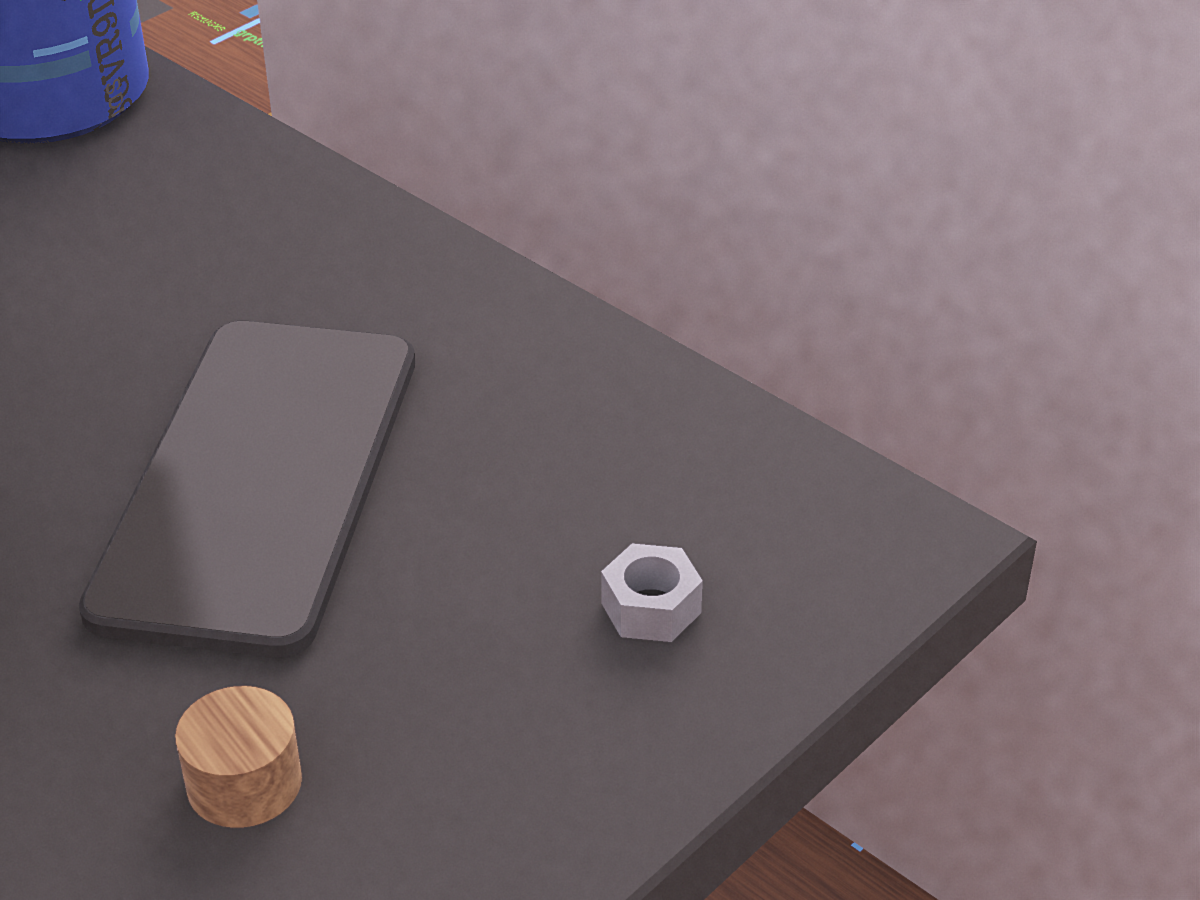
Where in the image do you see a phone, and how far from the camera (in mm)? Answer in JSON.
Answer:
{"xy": [252, 491], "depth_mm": 623}

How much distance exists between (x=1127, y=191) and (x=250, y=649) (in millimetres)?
492

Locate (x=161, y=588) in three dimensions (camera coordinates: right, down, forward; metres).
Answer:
(-0.128, 0.041, 0.592)

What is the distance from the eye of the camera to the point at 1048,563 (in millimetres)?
1050

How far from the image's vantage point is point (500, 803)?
0.54 meters

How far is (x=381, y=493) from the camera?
635 mm

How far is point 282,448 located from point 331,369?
0.136ft

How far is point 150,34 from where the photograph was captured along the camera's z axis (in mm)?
2092

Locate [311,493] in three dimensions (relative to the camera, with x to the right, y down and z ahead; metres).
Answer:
(-0.089, 0.013, 0.623)

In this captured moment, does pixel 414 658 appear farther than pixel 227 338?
No

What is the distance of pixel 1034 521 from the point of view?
104.2 centimetres

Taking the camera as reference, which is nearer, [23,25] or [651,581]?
[651,581]

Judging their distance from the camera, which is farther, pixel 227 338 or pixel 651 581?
pixel 227 338

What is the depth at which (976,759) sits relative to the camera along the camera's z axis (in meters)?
1.17

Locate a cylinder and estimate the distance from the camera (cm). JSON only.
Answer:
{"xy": [239, 756], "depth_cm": 52.6}

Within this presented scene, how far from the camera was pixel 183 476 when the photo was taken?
2.062 ft

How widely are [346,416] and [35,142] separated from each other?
222mm

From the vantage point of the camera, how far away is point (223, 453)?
0.64 metres

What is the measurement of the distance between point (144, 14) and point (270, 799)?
1728 mm
